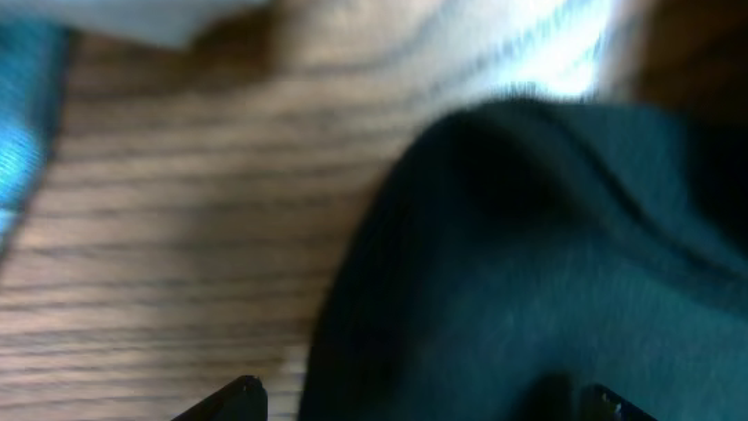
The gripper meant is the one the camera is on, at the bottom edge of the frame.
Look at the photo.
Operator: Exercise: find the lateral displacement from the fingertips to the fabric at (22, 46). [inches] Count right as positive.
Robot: -3.2
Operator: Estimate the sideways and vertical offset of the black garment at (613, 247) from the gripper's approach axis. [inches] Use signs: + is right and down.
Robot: 1.7, -1.0
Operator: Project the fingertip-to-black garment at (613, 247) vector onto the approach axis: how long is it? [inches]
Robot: 0.8
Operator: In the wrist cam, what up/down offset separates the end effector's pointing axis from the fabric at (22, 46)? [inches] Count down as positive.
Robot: -2.7
